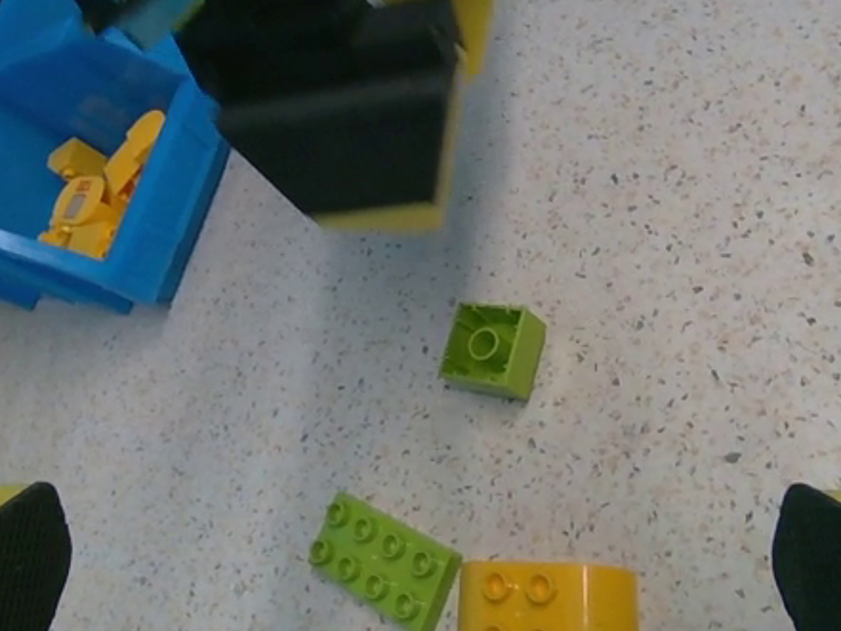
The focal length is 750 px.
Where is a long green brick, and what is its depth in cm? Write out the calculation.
Pixel: (386, 565)
Edge pixels: (362, 602), (404, 525)
Size in pixels = sqrt((404 - 362)^2 + (602 - 525)^2) = 88 px
Actual size: about 3.2 cm
Distance from the camera = focal length * actual size / size in pixels = 750 * 3.2 / 88 = 27.3 cm
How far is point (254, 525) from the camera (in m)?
0.346
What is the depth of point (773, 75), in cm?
29.1
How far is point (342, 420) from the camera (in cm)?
34.3
